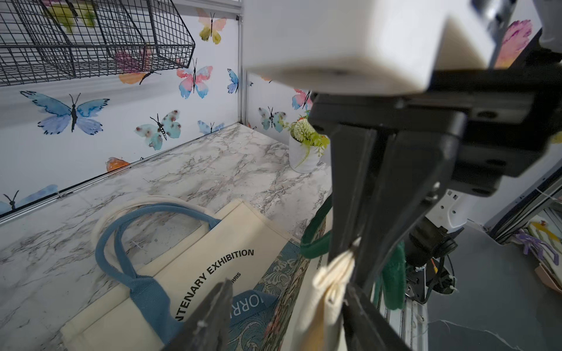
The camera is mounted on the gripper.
<question>If you stood beside the camera facing the same way as the lens, which side is the long blue strap near (149, 296) on, right or left?
A) left
B) right</question>
<answer>A)</answer>
<question>Which thirds line would the long blue strap near (149, 296) have to cross the centre of the frame to reach: right or left?
A) right
B) left</question>
<answer>A)</answer>
